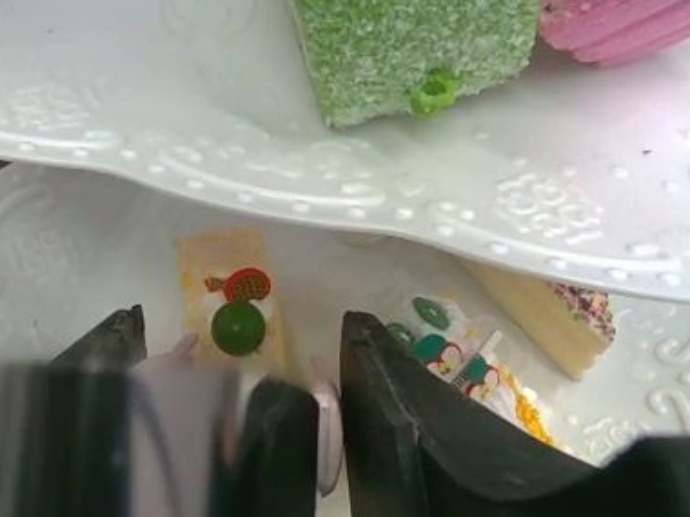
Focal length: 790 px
| pixel [634, 42] distance from viewpoint (centimetres) | 12.8 |
| pixel [331, 292] distance from viewpoint (centimetres) | 26.1 |
| pixel [529, 445] distance from viewpoint (centimetres) | 8.6 |
| pixel [260, 58] distance from viewpoint (centimetres) | 13.7 |
| pixel [106, 77] distance from viewpoint (centimetres) | 13.0 |
| pixel [144, 253] distance from viewpoint (centimetres) | 26.2 |
| distance between pixel [529, 445] and pixel [262, 282] (centimetres) | 14.5 |
